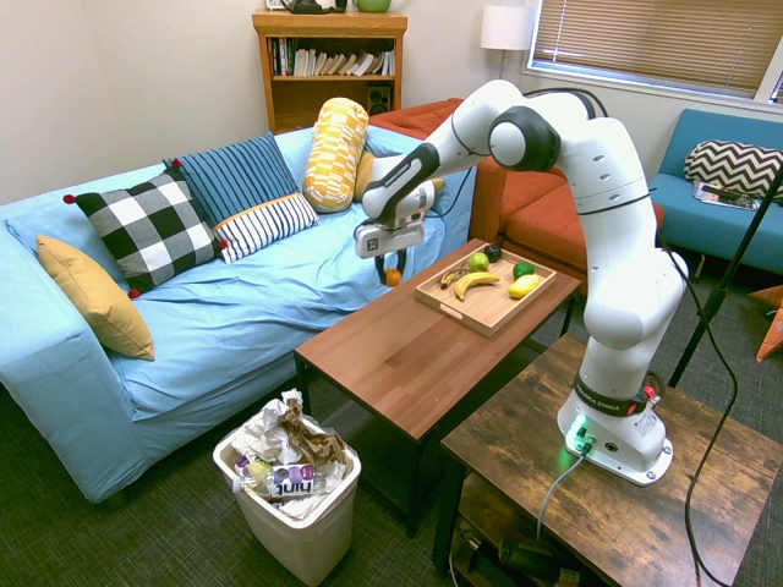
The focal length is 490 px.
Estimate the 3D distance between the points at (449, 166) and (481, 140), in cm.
8.4
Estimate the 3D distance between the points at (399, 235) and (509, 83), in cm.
51.5
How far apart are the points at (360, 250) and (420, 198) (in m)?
0.221
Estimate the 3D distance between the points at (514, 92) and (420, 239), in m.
0.531
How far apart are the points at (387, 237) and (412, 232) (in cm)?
7.7
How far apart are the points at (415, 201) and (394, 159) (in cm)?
12.3
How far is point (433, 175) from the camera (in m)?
0.968
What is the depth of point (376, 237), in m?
1.246
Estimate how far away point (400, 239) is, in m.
1.282
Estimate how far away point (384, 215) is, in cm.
107.6
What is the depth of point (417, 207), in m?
1.121
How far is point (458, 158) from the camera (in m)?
0.932
